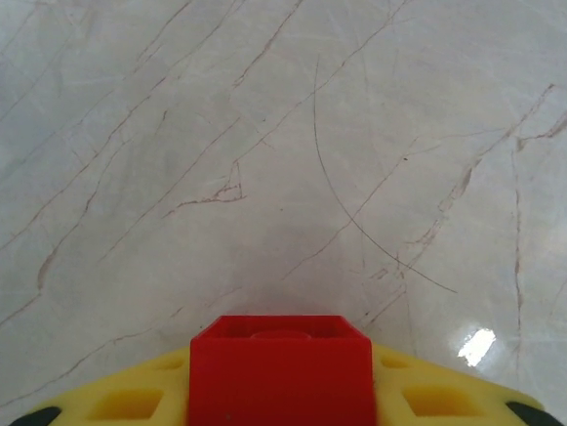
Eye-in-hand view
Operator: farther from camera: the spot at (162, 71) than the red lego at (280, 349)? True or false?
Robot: True.
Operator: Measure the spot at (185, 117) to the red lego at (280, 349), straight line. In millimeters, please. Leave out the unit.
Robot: 68
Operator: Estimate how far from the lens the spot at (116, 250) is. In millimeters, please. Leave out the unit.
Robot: 99
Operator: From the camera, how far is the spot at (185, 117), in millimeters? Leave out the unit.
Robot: 103
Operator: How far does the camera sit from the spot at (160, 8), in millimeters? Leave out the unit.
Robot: 108
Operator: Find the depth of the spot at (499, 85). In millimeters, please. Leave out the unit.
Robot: 104
